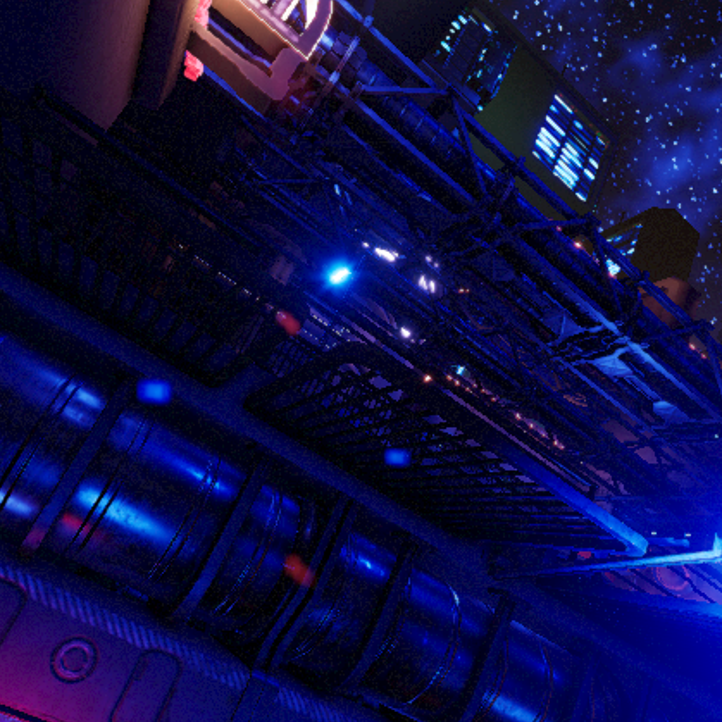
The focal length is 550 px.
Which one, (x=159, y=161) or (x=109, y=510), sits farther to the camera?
(x=159, y=161)

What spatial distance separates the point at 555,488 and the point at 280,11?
10.5 meters

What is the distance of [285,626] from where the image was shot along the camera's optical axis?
5.37 metres

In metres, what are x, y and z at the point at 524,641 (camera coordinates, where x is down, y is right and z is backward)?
(3.61, 2.06, -6.97)

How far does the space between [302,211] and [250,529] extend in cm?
1764

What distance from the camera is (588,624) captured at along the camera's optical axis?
684cm

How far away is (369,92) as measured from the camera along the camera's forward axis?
1316cm

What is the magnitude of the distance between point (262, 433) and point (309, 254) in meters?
18.0

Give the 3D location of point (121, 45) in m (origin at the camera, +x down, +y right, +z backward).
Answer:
(-4.41, -3.44, -8.04)

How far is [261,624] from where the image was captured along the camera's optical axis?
5.26 metres

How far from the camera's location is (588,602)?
20.7ft

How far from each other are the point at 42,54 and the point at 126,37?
2.58 m

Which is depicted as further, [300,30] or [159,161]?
[159,161]

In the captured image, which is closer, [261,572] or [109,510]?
[109,510]

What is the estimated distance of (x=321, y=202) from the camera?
5449 cm

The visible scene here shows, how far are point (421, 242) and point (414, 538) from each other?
37.7ft

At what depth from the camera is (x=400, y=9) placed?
6087 centimetres

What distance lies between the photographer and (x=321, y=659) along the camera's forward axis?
5.65m

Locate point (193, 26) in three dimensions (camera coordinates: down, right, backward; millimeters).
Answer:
(-5669, -2949, -9973)

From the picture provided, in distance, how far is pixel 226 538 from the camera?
197 inches

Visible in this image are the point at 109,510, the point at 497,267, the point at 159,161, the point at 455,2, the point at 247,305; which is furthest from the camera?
the point at 455,2

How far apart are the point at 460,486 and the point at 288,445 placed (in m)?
1.70

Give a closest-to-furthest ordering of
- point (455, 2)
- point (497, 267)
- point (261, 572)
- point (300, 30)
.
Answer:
point (261, 572) < point (300, 30) < point (497, 267) < point (455, 2)
